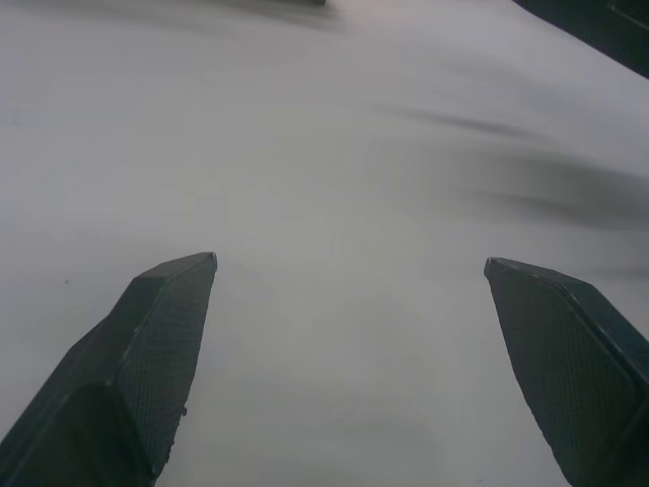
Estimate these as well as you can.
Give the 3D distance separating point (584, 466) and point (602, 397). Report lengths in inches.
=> The distance is about 0.5 inches.
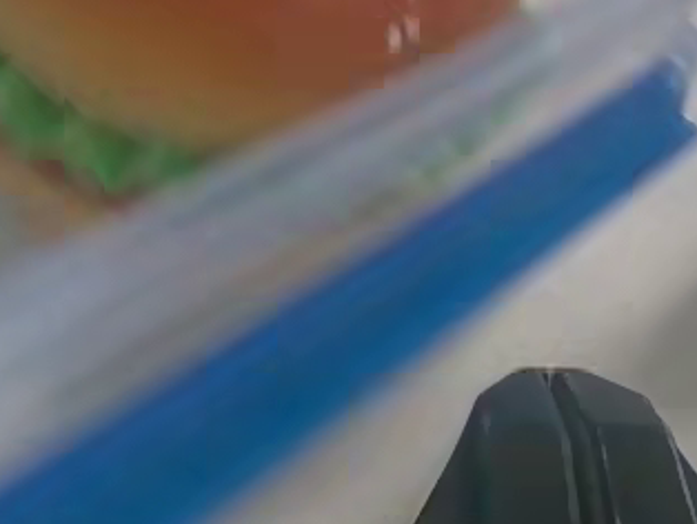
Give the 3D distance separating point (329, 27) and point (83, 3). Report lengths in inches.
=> The distance is about 1.3 inches.
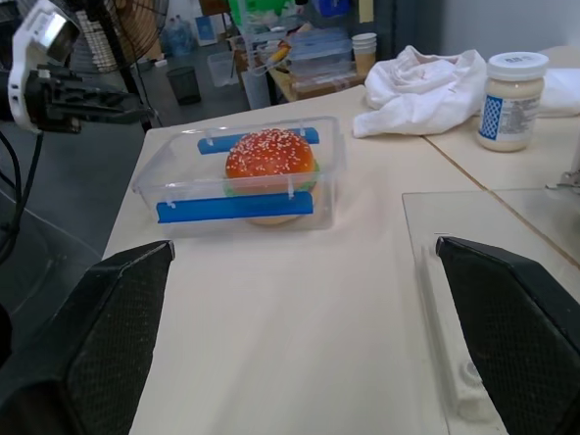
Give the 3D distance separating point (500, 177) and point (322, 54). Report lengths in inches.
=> The distance is about 34.4 inches.
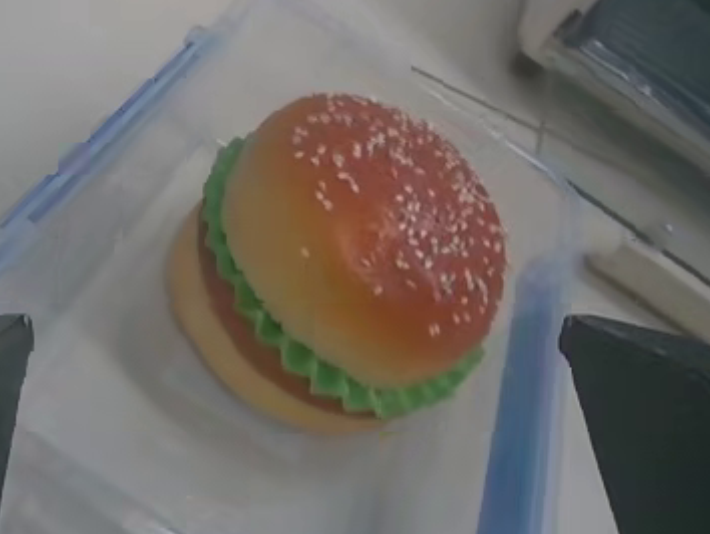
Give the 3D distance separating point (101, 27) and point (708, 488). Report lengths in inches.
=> The distance is about 10.7 inches.
